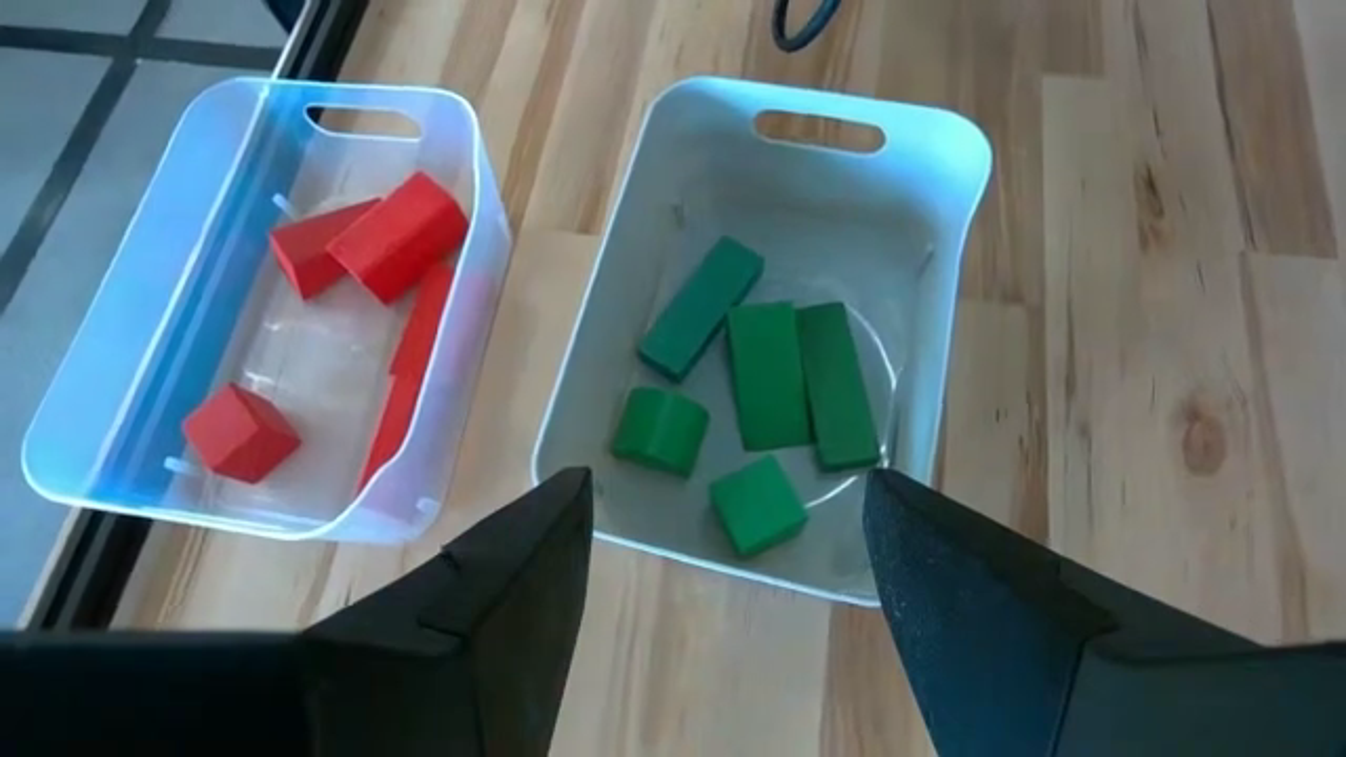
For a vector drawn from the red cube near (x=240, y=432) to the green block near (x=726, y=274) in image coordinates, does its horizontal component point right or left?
right

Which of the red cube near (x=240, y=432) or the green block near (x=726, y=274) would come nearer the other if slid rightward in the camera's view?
the red cube

